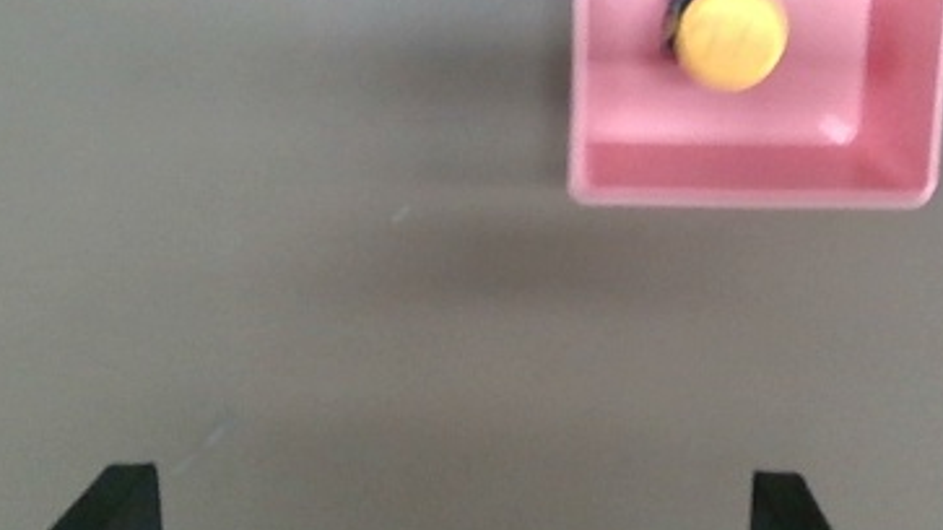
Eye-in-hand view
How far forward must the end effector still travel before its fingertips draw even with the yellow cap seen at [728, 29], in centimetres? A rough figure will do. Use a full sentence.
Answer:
In the gripper's forward direction, the gap from the tips to the yellow cap seen at [728, 29] measures 21 centimetres.
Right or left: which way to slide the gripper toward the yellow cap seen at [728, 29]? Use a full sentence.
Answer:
In this image, the yellow cap seen at [728, 29] sits on the gripper's right.
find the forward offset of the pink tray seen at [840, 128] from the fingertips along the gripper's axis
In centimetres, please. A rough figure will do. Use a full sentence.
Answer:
Depth-wise, along the approach, the pink tray seen at [840, 128] lies in front of the fingers by 30 centimetres.
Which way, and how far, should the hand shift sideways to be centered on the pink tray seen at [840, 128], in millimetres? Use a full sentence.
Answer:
Lining my fingers up with the pink tray seen at [840, 128] takes a sideways move of 155 millimetres right.
